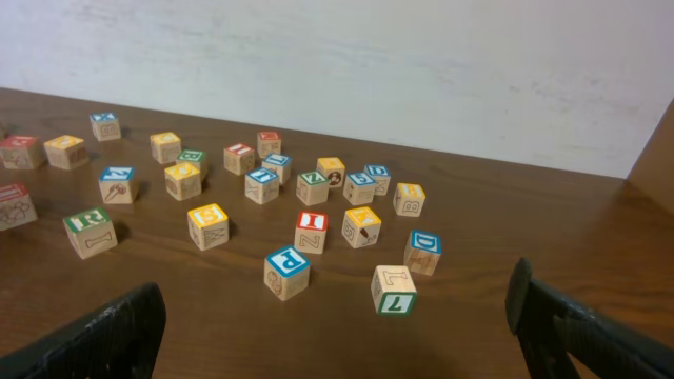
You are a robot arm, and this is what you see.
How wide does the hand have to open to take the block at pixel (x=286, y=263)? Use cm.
4.1cm
